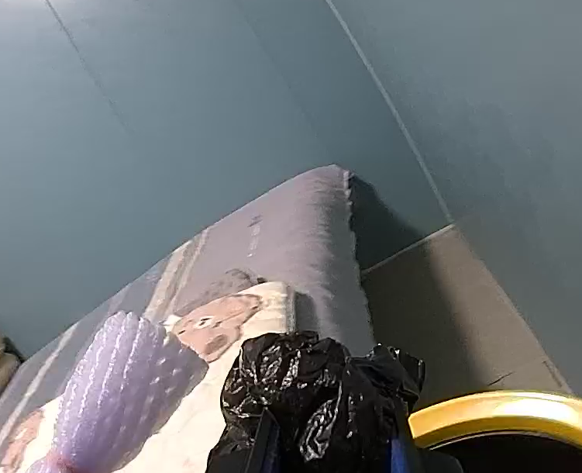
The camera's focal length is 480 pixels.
[INFO] the spot at pixel (518, 428) distance from lens (cm): 26.7
[INFO] straight-line distance the spot at pixel (170, 218) to the spot at pixel (136, 391) (cm): 171.6
[INFO] depth reading for the spot at pixel (200, 122) (cm): 170.4
[INFO] closer one (the spot at pixel (170, 218), the spot at pixel (136, 391)): spot at pixel (136, 391)
[INFO] the spot at pixel (276, 258) vs the spot at pixel (8, 108) farther: spot at pixel (8, 108)
[INFO] camera depth of the spot at pixel (341, 257) (cm): 105.7
